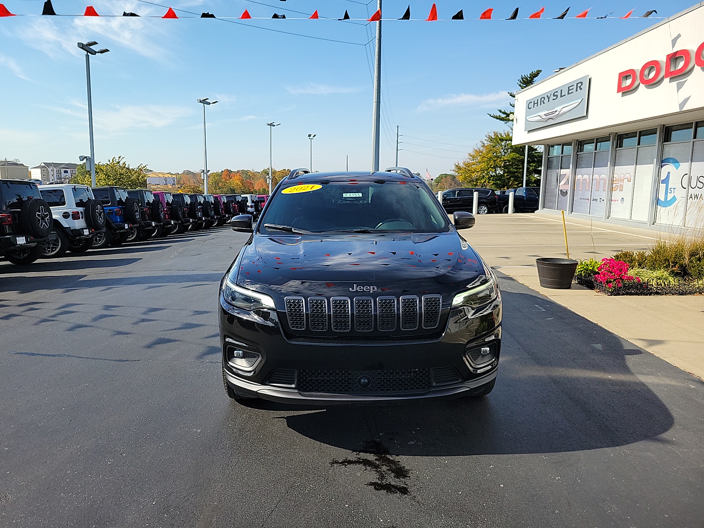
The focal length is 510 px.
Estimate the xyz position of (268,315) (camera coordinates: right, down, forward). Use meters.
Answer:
(-0.49, 0.30, 2.98)

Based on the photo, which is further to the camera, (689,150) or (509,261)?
(689,150)

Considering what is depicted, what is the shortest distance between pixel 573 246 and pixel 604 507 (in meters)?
12.7

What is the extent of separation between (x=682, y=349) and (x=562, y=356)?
1291 millimetres

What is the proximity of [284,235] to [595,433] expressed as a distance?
2636 millimetres

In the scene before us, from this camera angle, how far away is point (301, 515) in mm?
2486

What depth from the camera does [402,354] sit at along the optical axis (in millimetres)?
2877

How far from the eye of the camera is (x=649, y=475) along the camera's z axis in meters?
2.86

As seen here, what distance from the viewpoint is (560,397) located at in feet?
13.0

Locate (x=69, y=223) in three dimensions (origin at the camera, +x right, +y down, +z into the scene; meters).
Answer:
(-7.64, -1.09, 13.87)

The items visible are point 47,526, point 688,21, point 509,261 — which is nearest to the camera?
point 47,526

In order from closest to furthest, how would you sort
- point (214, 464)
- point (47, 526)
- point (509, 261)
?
point (47, 526) → point (214, 464) → point (509, 261)

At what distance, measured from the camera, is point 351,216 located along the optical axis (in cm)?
446

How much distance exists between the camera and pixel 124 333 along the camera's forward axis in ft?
19.0

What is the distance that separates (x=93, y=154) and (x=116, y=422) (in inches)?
1078

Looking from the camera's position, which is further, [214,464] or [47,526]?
[214,464]

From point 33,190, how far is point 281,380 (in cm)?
1173

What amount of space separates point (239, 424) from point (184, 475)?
2.21 ft

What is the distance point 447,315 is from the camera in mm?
2988

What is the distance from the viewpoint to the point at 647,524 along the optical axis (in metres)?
2.41

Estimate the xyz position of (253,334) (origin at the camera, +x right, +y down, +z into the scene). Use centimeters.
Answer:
(-57, 41, 299)

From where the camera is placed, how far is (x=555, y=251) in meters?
13.1
